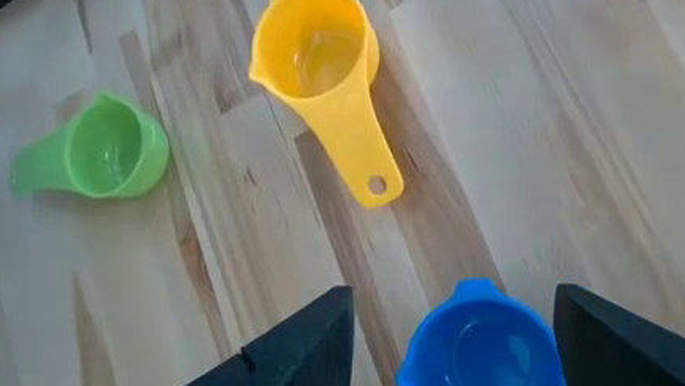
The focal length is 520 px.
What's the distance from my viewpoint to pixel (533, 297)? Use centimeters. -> about 27.2 cm
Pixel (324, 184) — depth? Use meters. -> about 0.332 m
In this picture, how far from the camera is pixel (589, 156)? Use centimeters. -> about 27.1 cm
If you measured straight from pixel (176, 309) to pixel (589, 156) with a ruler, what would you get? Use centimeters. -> about 27.9 cm
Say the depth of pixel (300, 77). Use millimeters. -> about 342 mm
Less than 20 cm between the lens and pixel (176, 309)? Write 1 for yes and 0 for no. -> 0
